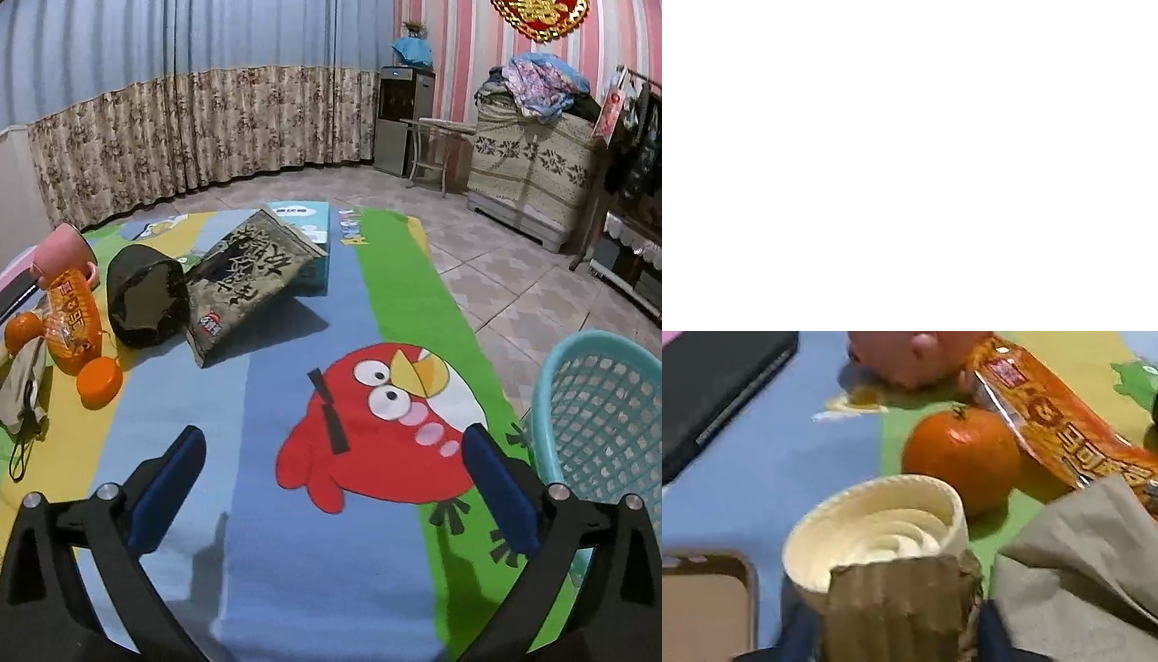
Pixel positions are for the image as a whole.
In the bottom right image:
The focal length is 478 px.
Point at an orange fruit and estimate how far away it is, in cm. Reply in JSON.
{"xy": [962, 459], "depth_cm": 17.3}
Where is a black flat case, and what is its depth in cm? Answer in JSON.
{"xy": [684, 401], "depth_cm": 22.4}
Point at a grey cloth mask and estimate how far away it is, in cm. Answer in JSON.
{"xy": [1107, 602], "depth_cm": 14.5}
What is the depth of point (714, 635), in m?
0.14
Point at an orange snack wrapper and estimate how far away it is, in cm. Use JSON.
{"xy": [1085, 428], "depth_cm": 22.7}
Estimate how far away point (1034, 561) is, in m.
0.16
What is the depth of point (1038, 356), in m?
0.30
